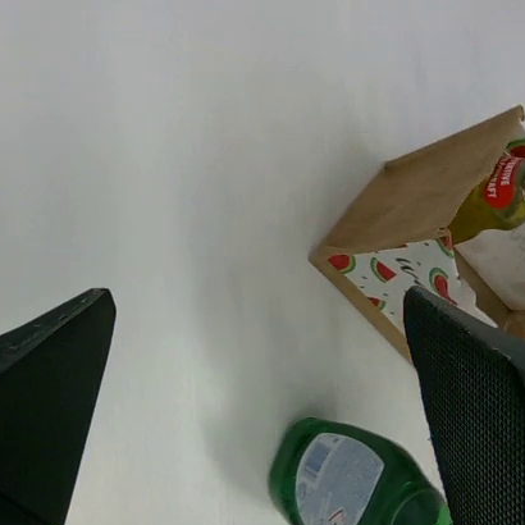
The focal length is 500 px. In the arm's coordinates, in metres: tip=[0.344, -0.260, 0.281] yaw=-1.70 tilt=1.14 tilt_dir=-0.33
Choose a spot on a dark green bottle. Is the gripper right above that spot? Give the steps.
Dark green bottle: pixel (345, 484)
Spot straight below the gripper: (120, 331)
Offset right in the image ~ 0.136 m
Offset up in the image ~ -0.100 m
Image right, in the arm's axes = (cos(yaw), sin(yaw)) = (cos(-1.70), sin(-1.70)) = (-0.129, -0.992)
Image up, in the arm's axes = (-sin(yaw), cos(yaw)) = (0.992, -0.129)
Move = offset right * image right + offset up * image up = 0.136 * (-0.129, -0.992) + (-0.100) * (0.992, -0.129) = (-0.117, -0.122) m
Target = tip + move = (0.344, -0.260) + (-0.117, -0.122) = (0.227, -0.382) m
Length of the move = sqrt((-0.117)**2 + (-0.122)**2) = 0.169 m
Lined up (within 0.02 m)? 0.169 >= 0.02, so no
